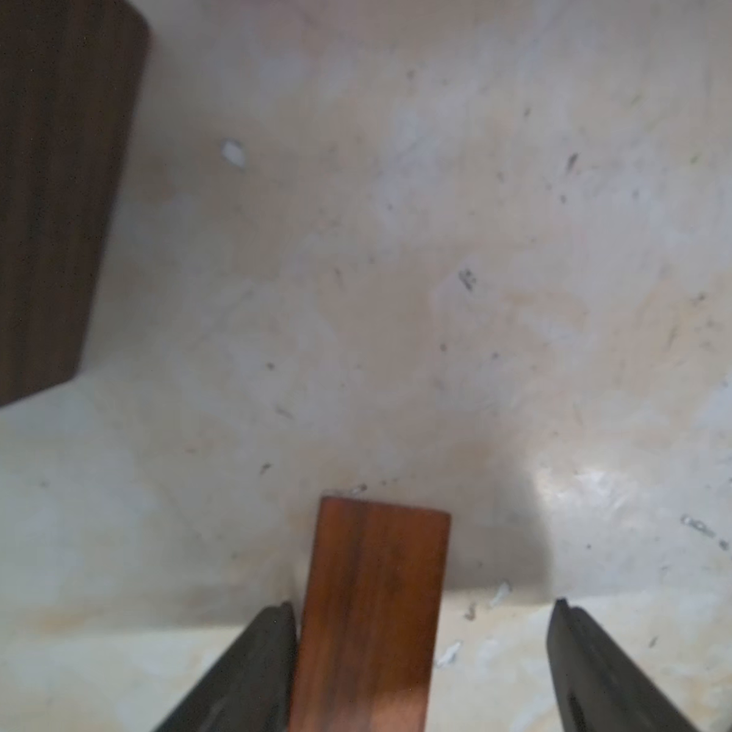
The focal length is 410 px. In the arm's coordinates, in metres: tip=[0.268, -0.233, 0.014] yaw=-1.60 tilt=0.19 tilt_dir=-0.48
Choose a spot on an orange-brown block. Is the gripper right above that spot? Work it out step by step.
Orange-brown block: pixel (373, 621)
Spot straight below the gripper: (411, 619)
Gap right in the picture: about -0.009 m
Gap up in the picture: about 0.007 m
Picture right, in the arm's axes = (cos(yaw), sin(yaw)) = (cos(-1.60), sin(-1.60)) = (-0.029, -1.000)
Picture up, in the arm's axes = (-sin(yaw), cos(yaw)) = (1.000, -0.029)
Move = gap right * picture right + gap up * picture up = -0.009 * (-0.029, -1.000) + 0.007 * (1.000, -0.029) = (0.007, 0.009) m
Goal = tip + move = (0.268, -0.233) + (0.007, 0.009) = (0.275, -0.224) m
Length of the move = sqrt(0.007^2 + 0.009^2) = 0.011 m
Lined up (within 0.02 m)? 0.011 < 0.02, so yes
